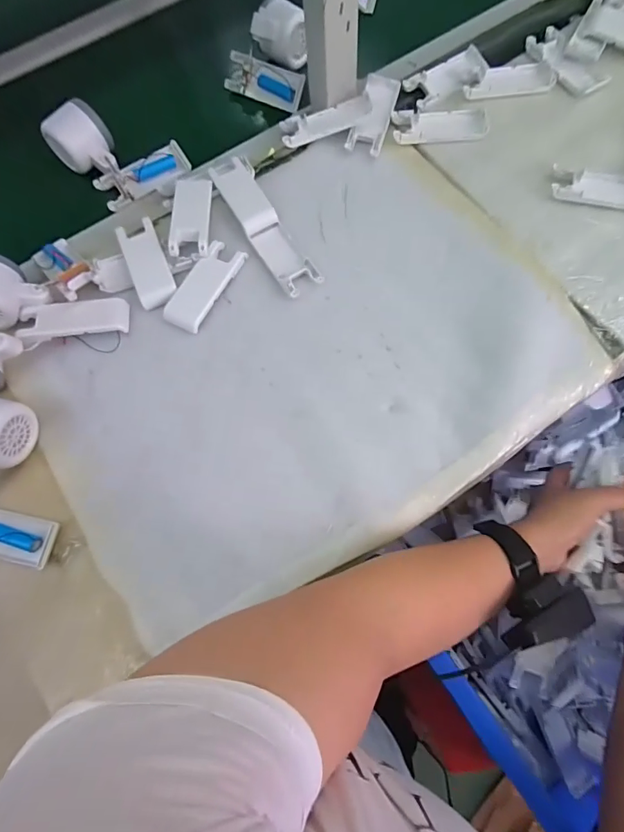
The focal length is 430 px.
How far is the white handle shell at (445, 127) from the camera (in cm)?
48.9
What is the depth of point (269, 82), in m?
0.514
